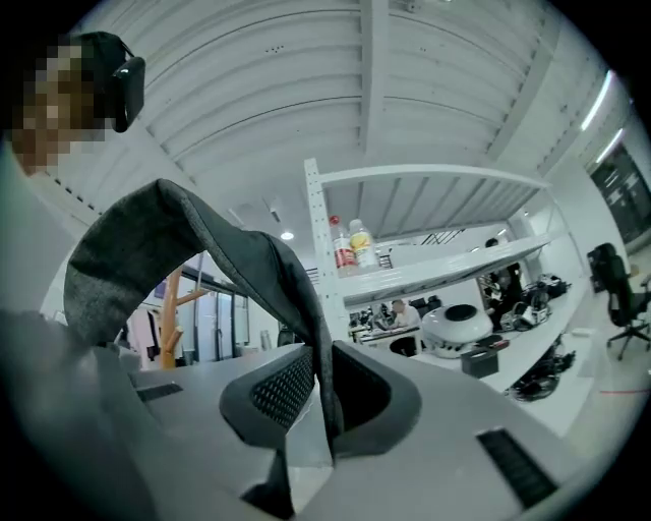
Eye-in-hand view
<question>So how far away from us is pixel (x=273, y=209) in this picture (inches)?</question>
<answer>Approximately 174.8 inches.</answer>
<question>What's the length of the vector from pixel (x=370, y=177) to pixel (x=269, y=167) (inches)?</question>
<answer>I'd say 49.2 inches.</answer>
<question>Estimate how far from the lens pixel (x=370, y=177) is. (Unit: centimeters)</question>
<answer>Depth: 51.2 centimeters.</answer>
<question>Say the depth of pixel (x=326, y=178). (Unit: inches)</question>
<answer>19.9 inches from the camera.</answer>
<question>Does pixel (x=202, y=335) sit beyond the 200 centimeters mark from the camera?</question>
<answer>yes</answer>
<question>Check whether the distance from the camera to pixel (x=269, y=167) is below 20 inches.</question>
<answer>no</answer>
